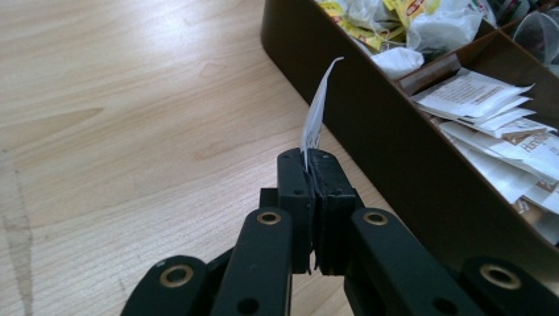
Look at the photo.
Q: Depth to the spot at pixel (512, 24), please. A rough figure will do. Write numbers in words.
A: twenty-one centimetres
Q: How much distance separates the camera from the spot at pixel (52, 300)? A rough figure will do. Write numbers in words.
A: twelve centimetres
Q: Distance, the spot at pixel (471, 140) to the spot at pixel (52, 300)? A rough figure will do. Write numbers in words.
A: twenty-three centimetres
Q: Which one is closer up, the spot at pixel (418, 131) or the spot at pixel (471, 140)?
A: the spot at pixel (418, 131)
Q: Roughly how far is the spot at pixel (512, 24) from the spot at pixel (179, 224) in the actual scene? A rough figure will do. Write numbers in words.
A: twenty-six centimetres
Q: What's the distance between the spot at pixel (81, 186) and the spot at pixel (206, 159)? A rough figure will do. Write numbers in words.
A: seven centimetres
